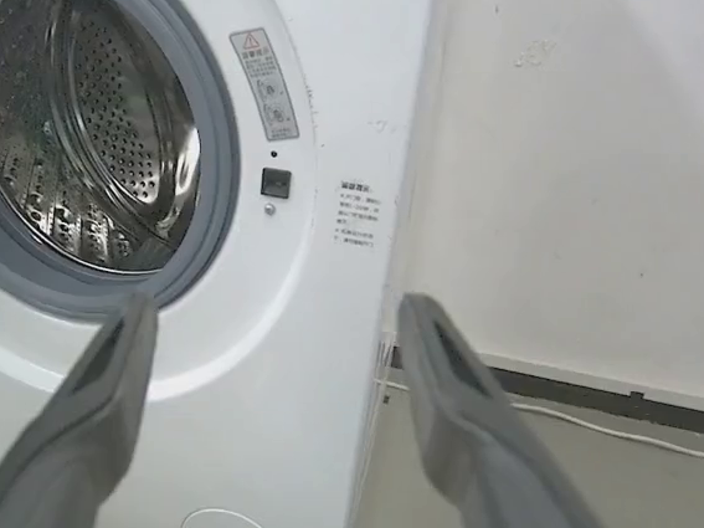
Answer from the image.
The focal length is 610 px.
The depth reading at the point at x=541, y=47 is 889 mm.
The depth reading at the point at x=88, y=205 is 824 mm.
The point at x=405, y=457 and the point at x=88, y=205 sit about 588 mm from each other.
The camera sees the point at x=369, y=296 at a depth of 473 mm.
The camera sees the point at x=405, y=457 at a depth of 916 mm.
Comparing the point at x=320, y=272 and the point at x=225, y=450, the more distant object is the point at x=225, y=450.
